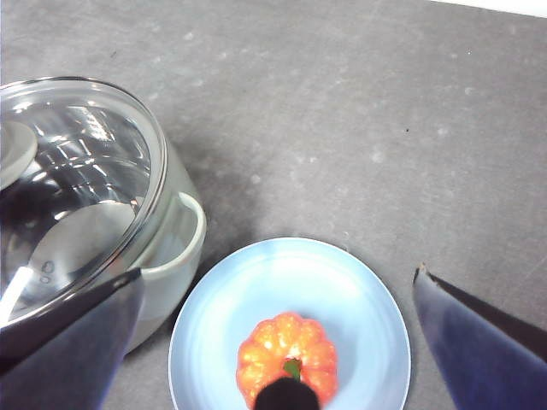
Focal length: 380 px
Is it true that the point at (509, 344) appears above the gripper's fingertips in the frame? No.
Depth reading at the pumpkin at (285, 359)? 28.3 centimeters.
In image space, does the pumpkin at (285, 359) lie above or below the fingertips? Below.
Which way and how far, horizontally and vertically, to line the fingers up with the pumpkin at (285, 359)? Right 0.4 centimeters and down 13.6 centimeters.
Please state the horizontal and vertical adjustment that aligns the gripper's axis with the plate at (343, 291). Right 5.9 centimeters and down 13.4 centimeters.
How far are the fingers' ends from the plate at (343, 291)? 24.0 centimeters.
